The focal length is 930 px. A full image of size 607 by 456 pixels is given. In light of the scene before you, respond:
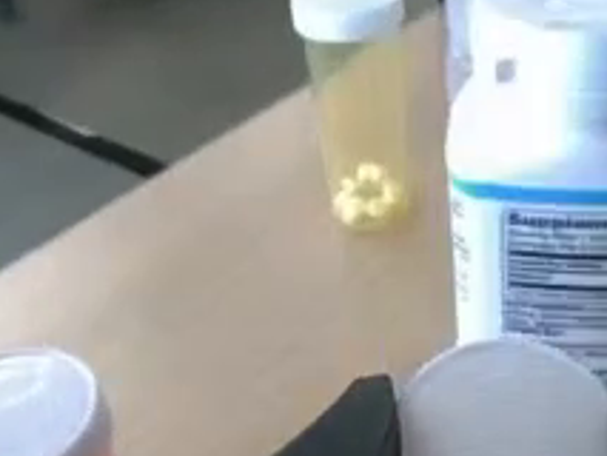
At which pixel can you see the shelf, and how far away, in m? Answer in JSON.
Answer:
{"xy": [203, 289], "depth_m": 0.232}

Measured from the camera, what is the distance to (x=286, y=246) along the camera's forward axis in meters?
0.241

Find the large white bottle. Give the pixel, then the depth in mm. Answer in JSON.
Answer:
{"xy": [588, 161], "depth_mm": 152}

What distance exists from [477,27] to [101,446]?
0.092 meters

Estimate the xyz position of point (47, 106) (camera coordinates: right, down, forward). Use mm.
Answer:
(-676, -323, 2620)

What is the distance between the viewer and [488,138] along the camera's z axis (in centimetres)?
16.0

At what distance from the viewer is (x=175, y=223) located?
0.853 ft

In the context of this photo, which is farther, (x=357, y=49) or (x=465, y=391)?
(x=357, y=49)

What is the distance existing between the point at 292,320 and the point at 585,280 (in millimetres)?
76

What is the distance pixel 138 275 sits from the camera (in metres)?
0.242

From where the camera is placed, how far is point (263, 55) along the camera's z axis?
8.937 ft

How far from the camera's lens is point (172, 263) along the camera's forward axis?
24.4cm

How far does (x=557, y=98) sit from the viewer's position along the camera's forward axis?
14.9 centimetres

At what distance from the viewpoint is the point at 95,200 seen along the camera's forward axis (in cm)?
219.7

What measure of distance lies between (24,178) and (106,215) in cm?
215.6

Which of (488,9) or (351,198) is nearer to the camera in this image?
(488,9)

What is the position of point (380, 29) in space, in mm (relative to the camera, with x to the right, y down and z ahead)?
(19, -47, 224)
